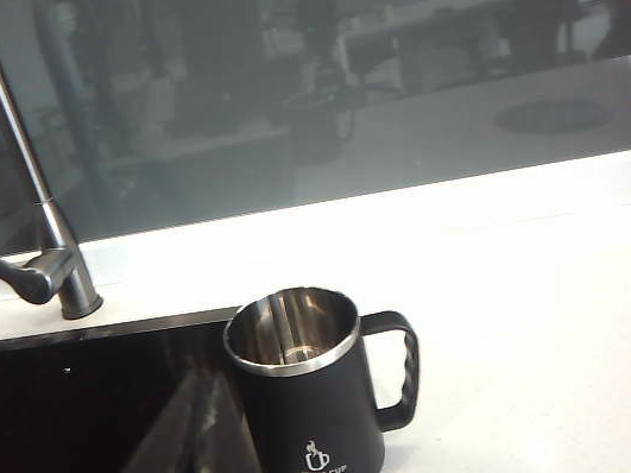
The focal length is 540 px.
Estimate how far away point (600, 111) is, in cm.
59.0
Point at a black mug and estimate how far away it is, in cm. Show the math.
Pixel: (294, 342)
Opposite edges: (235, 380), (417, 380)
Size in the image = 417 - 235 = 182 px
Actual size ~ 11.7 cm
Depth = focal length * actual size / size in the image = 540 * 11.7 / 182 = 34.7 cm
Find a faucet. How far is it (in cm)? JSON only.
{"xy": [58, 271], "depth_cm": 58.8}
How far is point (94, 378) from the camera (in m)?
0.570
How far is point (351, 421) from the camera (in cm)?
31.1
